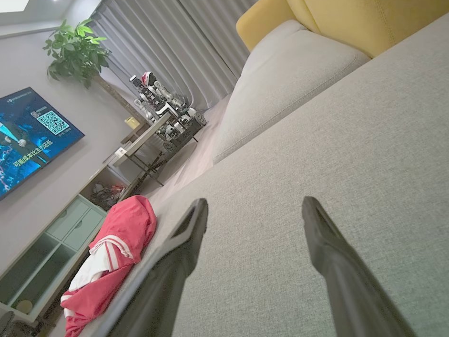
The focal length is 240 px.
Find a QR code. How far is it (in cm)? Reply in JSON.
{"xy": [50, 120], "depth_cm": 252.3}
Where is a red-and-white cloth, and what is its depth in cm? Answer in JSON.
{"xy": [127, 232], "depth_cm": 46.4}
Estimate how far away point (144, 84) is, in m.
2.962
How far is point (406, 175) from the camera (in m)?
0.206
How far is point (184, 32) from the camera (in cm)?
339.1
